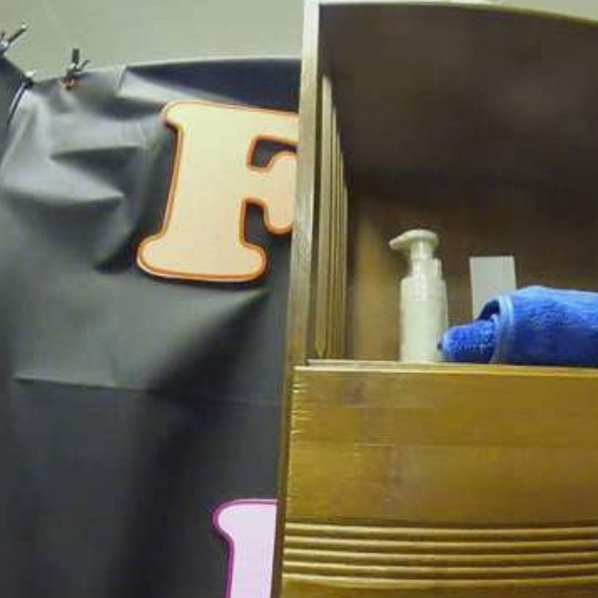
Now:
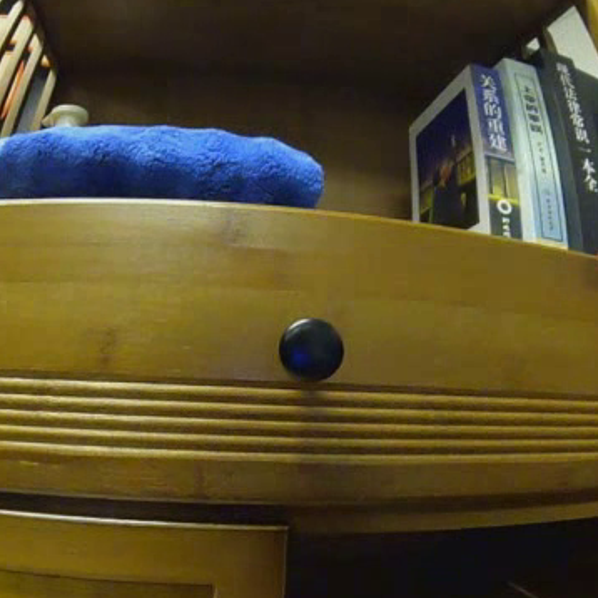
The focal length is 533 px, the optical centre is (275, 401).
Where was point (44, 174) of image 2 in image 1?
[559, 343]
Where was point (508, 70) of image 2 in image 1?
out of view
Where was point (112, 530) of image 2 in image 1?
out of view
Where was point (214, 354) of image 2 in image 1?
out of view
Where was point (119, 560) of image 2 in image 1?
out of view
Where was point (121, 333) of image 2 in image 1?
out of view
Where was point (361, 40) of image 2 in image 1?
out of view
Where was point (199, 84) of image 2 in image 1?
[488, 194]
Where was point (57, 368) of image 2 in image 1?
out of view
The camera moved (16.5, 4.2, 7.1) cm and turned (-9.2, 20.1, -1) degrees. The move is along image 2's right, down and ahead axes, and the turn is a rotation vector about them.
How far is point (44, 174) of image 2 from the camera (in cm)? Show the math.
Match in image 1: (559, 343)
Lens distortion: too large to triangulate
Estimated depth ≈ 22.0 cm
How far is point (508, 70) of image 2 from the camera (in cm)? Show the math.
Match in image 1: out of view, so can't triangulate
Estimated depth ≈ 35.5 cm
